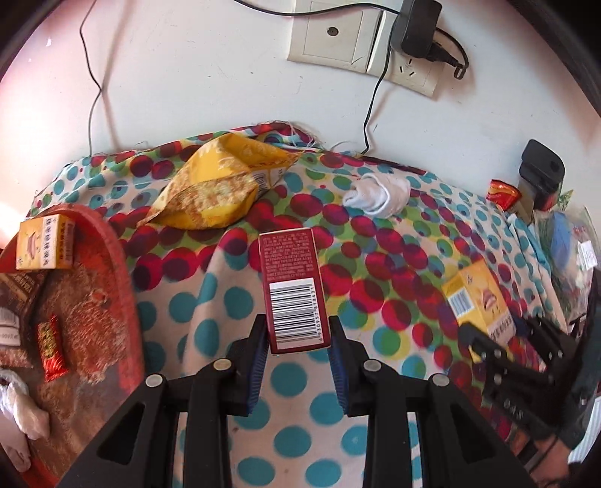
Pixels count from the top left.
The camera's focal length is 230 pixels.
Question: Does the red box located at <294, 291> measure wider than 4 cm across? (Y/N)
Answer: N

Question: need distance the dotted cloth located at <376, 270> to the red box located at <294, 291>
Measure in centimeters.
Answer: It's about 10.8 cm.

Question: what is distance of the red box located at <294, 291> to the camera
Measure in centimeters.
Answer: 10.7 cm, roughly.

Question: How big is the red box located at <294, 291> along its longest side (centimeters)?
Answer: Around 6.1 cm long.

